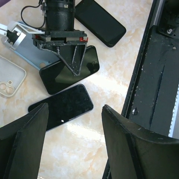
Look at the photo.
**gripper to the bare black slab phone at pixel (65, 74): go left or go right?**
Left

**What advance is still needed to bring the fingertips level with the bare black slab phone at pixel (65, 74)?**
16.7 centimetres

